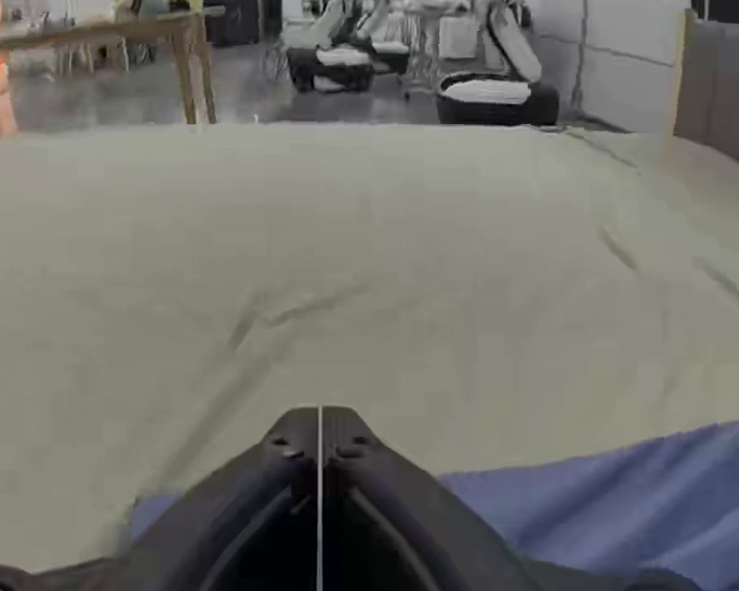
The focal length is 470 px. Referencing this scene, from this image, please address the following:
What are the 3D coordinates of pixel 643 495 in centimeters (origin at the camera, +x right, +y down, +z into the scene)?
(19.1, 14.7, 28.5)

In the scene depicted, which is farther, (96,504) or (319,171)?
(319,171)

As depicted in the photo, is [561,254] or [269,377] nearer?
[269,377]

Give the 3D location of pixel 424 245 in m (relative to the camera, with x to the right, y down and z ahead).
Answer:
(0.068, -0.060, 0.580)

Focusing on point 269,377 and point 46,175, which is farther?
point 46,175

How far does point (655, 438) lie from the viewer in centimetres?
33.2

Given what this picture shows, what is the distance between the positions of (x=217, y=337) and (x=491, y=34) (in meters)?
2.657

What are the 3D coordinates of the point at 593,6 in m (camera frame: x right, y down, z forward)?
(1.691, -1.981, 2.741)

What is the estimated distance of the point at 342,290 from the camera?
1.608ft

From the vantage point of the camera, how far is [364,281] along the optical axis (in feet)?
1.657

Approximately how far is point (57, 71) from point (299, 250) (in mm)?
7050

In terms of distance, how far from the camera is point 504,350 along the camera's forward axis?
42.1 cm

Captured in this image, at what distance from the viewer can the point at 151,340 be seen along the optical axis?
1.309 feet

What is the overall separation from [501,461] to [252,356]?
0.710 ft

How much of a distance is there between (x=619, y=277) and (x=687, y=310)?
9.4cm

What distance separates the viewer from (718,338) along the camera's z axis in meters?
0.433

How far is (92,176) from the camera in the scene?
745 mm

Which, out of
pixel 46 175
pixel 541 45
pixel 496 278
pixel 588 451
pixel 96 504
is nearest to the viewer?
pixel 96 504

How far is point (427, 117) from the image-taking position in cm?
311.6

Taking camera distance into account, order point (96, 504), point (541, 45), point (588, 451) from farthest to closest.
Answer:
point (541, 45) → point (588, 451) → point (96, 504)

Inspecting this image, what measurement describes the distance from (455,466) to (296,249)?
0.334 m

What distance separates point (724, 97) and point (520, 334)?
1.071m

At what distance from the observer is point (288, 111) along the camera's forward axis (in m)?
3.217
